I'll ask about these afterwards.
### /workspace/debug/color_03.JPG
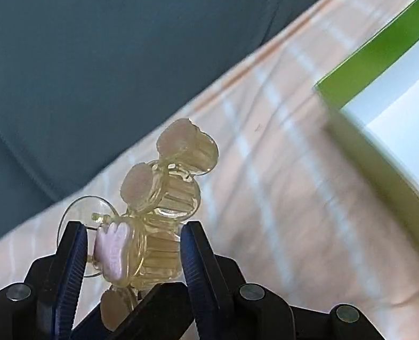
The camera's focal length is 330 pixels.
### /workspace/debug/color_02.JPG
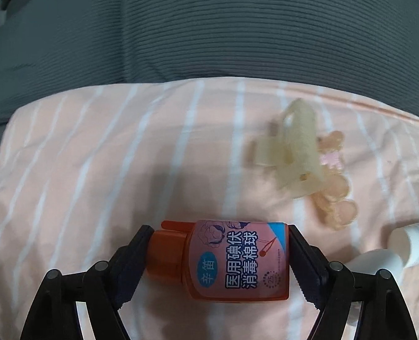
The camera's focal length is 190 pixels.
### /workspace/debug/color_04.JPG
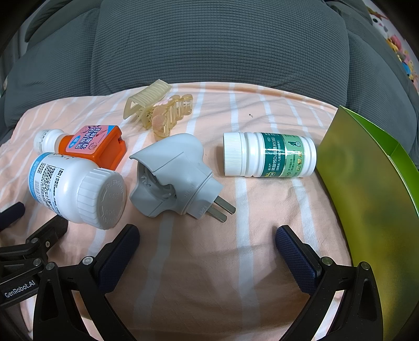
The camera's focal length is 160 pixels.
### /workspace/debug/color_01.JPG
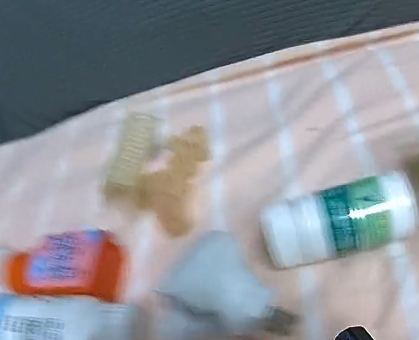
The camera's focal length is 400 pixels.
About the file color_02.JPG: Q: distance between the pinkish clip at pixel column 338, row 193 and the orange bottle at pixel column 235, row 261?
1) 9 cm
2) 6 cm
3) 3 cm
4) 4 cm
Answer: 1) 9 cm
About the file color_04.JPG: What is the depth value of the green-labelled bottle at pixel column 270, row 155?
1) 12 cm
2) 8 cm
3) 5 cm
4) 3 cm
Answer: 1) 12 cm
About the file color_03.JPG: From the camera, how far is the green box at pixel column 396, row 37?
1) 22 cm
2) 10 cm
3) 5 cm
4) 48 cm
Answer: 1) 22 cm
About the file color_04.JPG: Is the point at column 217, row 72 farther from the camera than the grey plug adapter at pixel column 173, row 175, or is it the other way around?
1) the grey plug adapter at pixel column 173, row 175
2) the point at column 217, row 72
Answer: 2) the point at column 217, row 72
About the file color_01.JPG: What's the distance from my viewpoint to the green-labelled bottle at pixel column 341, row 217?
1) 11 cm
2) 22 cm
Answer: 2) 22 cm
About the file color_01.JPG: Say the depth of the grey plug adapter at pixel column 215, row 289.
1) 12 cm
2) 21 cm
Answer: 2) 21 cm
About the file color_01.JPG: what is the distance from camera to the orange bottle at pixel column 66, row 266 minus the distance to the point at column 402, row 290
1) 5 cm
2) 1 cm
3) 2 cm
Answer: 1) 5 cm
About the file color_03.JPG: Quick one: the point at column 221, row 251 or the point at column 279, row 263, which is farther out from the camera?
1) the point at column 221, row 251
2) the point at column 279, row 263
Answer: 1) the point at column 221, row 251
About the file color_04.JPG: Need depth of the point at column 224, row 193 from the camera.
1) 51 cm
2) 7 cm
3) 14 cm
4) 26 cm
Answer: 3) 14 cm
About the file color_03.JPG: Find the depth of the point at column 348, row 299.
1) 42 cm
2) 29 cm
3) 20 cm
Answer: 3) 20 cm
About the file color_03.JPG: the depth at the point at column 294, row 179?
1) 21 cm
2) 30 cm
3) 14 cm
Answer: 2) 30 cm
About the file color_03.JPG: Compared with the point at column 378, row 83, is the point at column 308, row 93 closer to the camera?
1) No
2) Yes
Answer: 1) No
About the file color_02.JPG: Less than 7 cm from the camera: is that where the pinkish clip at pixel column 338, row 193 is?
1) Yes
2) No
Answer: 2) No
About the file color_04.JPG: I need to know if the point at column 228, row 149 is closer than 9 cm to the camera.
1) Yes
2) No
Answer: 2) No
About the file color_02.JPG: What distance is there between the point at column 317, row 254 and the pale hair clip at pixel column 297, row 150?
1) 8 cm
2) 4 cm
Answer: 1) 8 cm
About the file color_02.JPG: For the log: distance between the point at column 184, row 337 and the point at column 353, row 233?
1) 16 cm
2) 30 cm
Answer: 1) 16 cm
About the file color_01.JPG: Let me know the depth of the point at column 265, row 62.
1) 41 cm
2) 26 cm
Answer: 1) 41 cm
